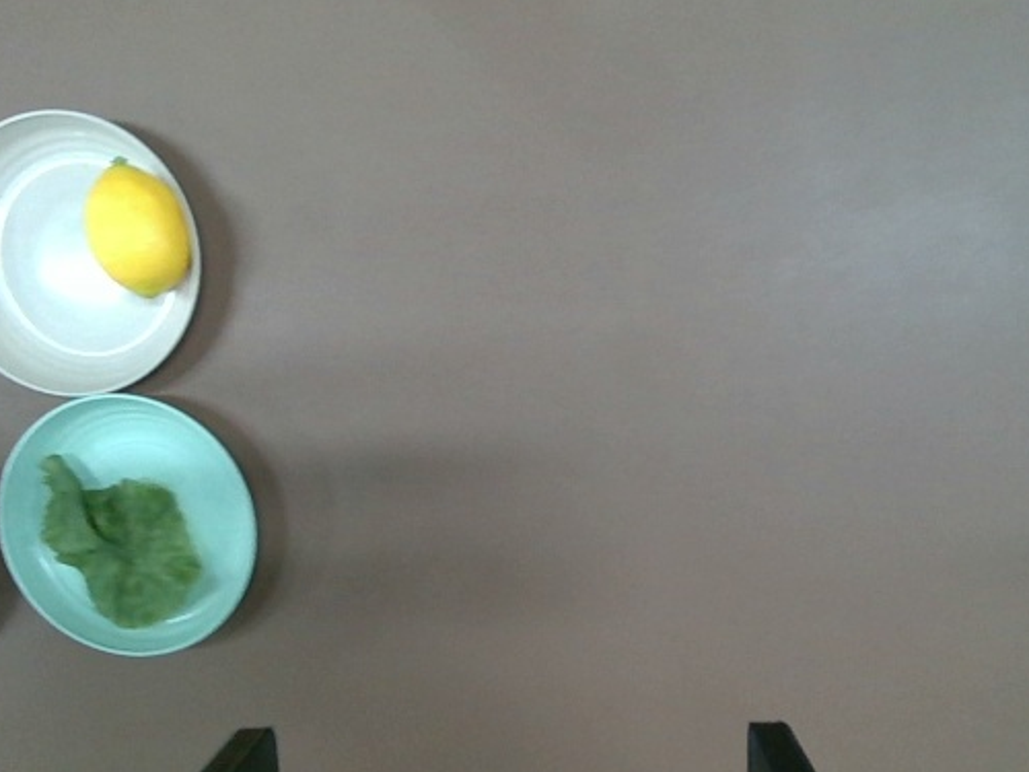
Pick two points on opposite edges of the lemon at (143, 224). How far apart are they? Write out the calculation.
Physical span: about 6.5 cm
Opposite edges: (103, 265), (174, 193)
Span in the image = sqrt((174 - 103)^2 + (265 - 193)^2) = 101 px
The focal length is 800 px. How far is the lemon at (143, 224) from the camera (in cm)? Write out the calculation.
Distance = focal length * physical span / span in the image = 800 * 6.5 / 101 = 51.5 cm
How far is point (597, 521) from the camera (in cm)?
57.3
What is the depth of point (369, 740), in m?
0.610
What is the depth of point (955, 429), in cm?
54.4
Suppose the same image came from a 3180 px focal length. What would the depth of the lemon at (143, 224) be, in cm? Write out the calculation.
Distance = focal length * physical span / span in the image = 3180 * 6.5 / 101 = 204.7 cm
